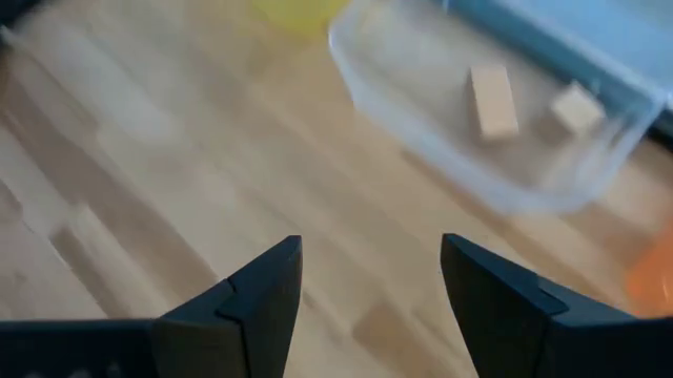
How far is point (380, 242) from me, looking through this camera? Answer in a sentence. From the lens, point (380, 242) is about 277 millimeters away.
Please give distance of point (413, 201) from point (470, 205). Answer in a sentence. The segment joining point (413, 201) and point (470, 205) has a length of 46 millimeters.
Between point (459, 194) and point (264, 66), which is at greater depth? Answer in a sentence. Depth comparison of point (459, 194) and point (264, 66): the farther is point (264, 66).
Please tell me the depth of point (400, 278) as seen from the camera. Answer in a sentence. Point (400, 278) sits 269 millimeters from the camera.
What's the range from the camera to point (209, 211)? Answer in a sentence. In this image, the depth of point (209, 211) is roughly 296 millimeters.
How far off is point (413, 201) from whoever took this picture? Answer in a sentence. The camera sees point (413, 201) at a depth of 283 millimeters.
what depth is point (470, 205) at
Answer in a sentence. By my estimate, point (470, 205) is 278 millimeters from the camera.
